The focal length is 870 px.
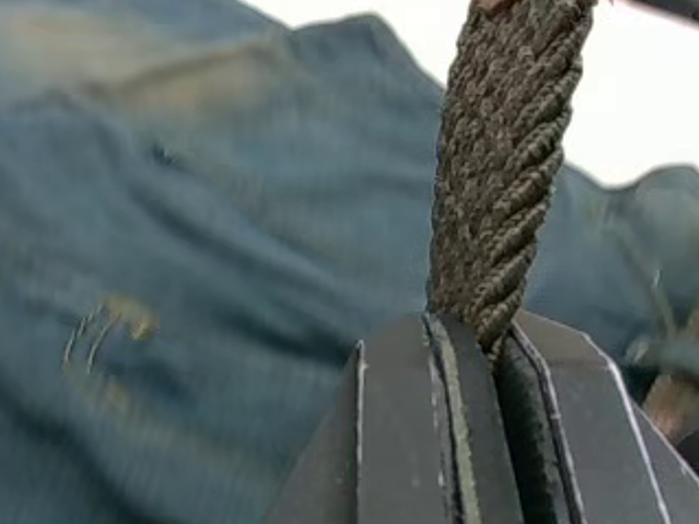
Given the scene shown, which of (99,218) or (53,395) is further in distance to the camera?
(99,218)

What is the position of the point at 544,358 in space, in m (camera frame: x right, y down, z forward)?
(0.017, 0.008, 0.074)

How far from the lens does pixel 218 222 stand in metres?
0.31

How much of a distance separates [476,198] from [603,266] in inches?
10.06

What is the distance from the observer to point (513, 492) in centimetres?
6.3

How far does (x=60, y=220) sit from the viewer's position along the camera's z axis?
0.948ft

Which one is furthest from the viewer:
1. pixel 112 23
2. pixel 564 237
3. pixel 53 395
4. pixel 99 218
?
pixel 112 23

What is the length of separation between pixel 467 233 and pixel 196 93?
0.32 meters

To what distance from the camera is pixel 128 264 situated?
279 millimetres

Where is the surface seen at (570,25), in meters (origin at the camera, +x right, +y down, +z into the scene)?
(0.022, -0.024, 0.088)

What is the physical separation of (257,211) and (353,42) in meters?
0.18

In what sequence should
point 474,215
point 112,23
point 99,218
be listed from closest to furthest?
point 474,215
point 99,218
point 112,23

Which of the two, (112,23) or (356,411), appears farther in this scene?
(112,23)

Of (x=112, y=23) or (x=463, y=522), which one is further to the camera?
(x=112, y=23)

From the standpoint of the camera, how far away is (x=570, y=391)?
0.07m

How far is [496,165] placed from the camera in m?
0.09

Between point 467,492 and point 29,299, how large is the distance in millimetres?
210

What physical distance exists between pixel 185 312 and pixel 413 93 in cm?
23.1

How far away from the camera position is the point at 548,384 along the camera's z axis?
70 mm

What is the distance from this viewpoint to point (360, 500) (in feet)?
0.20

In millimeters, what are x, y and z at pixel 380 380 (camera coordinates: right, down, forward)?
(3, 10, 72)

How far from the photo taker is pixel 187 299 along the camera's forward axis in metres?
0.27
